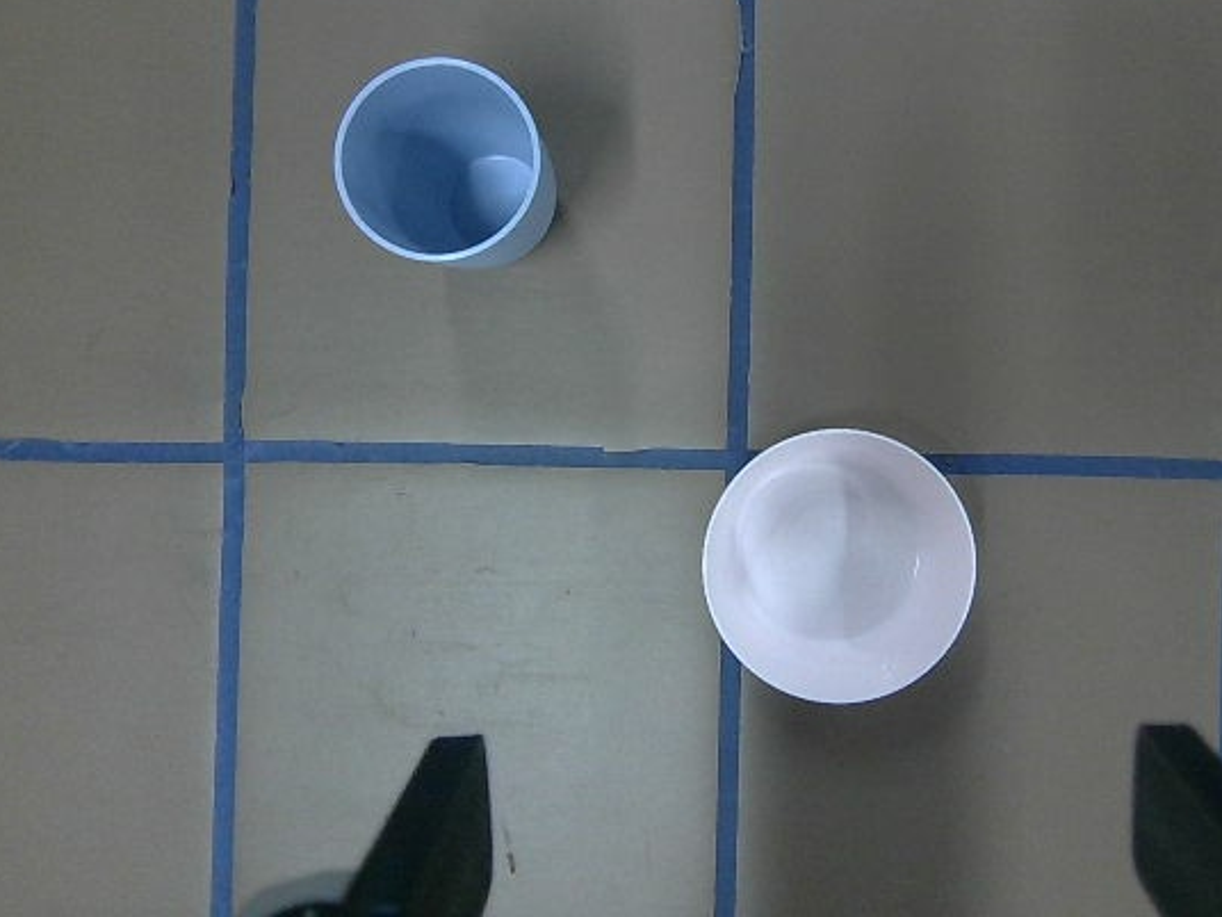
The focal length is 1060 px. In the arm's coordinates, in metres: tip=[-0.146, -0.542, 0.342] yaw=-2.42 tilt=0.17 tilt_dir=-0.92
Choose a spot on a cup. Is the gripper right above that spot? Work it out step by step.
Cup: pixel (445, 174)
Going straight down, the gripper lands at: (748, 536)
Offset right in the picture ~ -0.139 m
Offset up in the picture ~ 0.173 m
Picture right, in the arm's axes = (cos(yaw), sin(yaw)) = (cos(-2.42), sin(-2.42)) = (-0.751, -0.661)
Picture up, in the arm's axes = (-sin(yaw), cos(yaw)) = (0.661, -0.751)
Move = offset right * picture right + offset up * picture up = -0.139 * (-0.751, -0.661) + 0.173 * (0.661, -0.751) = (0.219, -0.038) m
Goal = tip + move = (-0.146, -0.542) + (0.219, -0.038) = (0.073, -0.580) m
Distance to move = sqrt(0.219**2 + (-0.038)**2) = 0.222 m
Lined up (within 0.02 m)? 0.222 >= 0.02, so no
